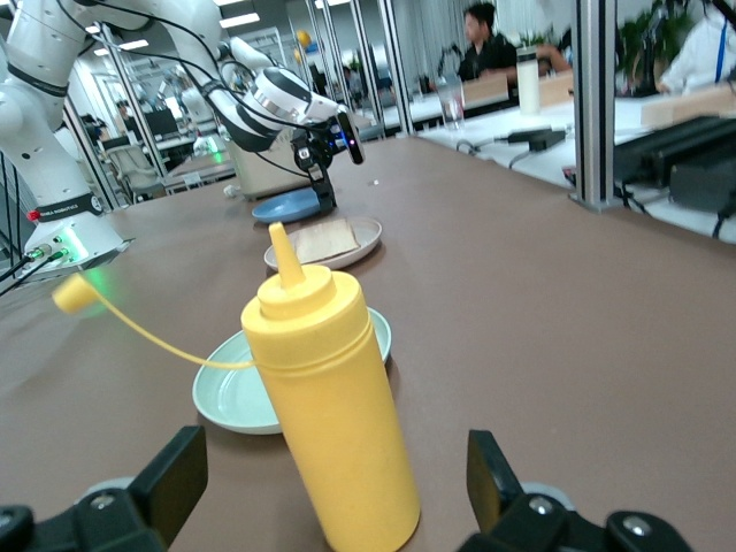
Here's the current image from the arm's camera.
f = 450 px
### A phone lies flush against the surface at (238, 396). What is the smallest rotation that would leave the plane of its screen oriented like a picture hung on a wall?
82 degrees.

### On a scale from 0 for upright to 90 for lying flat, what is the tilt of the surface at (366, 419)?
0 degrees.

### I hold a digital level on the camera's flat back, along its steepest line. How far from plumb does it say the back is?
24 degrees.

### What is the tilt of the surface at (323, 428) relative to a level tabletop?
88 degrees.

